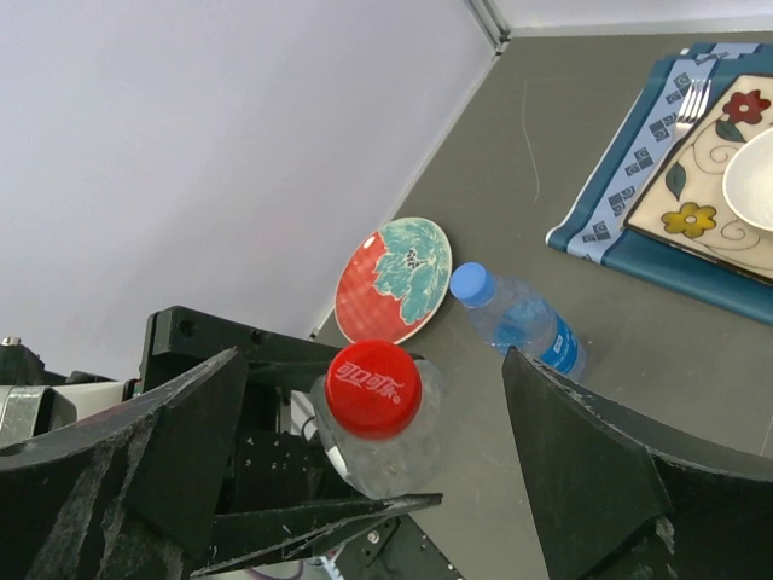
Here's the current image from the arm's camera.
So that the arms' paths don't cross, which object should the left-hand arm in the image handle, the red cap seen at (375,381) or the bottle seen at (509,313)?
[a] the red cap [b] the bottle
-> [a] the red cap
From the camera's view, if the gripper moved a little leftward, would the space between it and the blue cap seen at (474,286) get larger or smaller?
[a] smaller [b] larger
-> [b] larger
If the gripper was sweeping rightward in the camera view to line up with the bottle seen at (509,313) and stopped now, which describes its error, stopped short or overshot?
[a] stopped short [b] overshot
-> [a] stopped short
